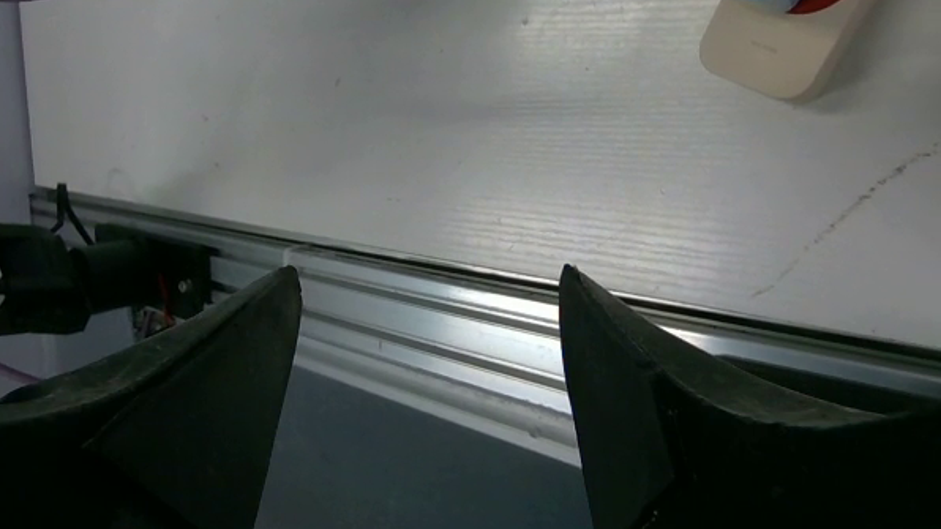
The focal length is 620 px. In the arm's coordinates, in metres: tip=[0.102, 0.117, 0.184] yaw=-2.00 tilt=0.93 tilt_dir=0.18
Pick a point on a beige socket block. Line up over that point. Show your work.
Beige socket block: at (780, 56)
Spot straight below the gripper: (679, 198)
Offset right in the image ≈ 0.044 m
Offset up in the image ≈ 0.061 m
Image right, in the arm's axes = (cos(yaw), sin(yaw)) = (cos(-2.00), sin(-2.00)) = (-0.416, -0.909)
Image up, in the arm's axes = (-sin(yaw), cos(yaw)) = (0.909, -0.416)
Move = offset right × image right + offset up × image up = 0.044 × (-0.416, -0.909) + 0.061 × (0.909, -0.416) = (0.037, -0.065) m
New position = tip + move = (0.102, 0.117) + (0.037, -0.065) = (0.139, 0.052) m
Distance to move = √(0.037² + (-0.065)²) = 0.075 m
Already lined up (within 0.02 m)? 0.075 ≥ 0.02, so no
